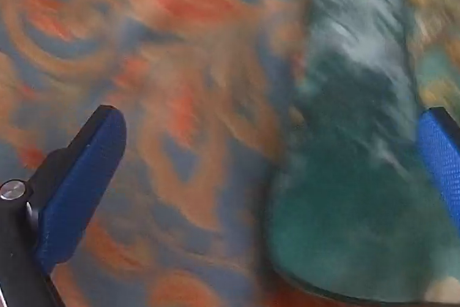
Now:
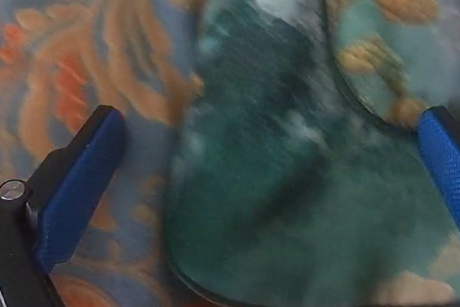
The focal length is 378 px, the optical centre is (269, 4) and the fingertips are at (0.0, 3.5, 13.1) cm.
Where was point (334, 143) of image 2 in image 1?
[410, 165]
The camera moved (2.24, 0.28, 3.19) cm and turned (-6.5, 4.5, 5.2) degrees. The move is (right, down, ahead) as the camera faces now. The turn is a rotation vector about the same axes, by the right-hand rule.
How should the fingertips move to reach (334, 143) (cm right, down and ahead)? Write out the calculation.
In image 1: (410, 165)
Lens distortion: too large to triangulate
Estimated depth ≈ 9.5 cm
Right of the camera ≈ 1.8 cm
Down from the camera ≈ 3.7 cm
Offset = (right, down, depth) - fingertips = (1.8, 3.7, 9.5) - (0.0, 3.5, 13.1) = (1.8, 0.2, -3.6) cm
Would closing now pinch that exact spot? maybe
